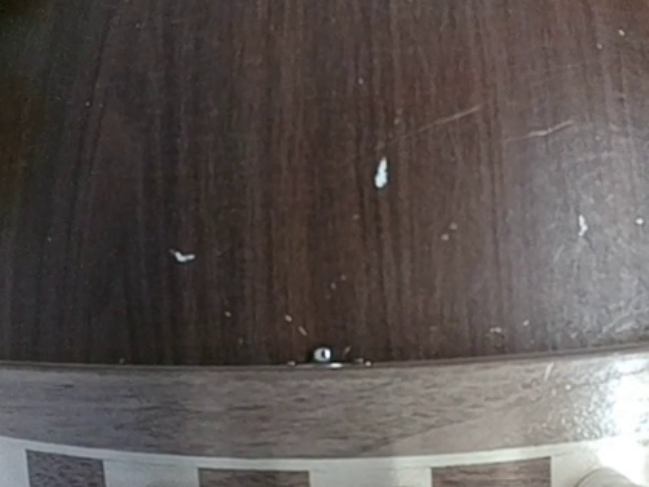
What's the distance to point (416, 231) from the camera position?
154 mm.

Give me the range from the camera to point (131, 2).
189 mm.

Need to know if point (506, 285) is further from the camera than point (100, 174).
No.

What distance is point (578, 250) from the camera at?
144 mm.

How far away does point (247, 345) sit from the point where this was shot?
156 mm.

In this picture, how far from the camera is point (353, 358)?
150 mm.

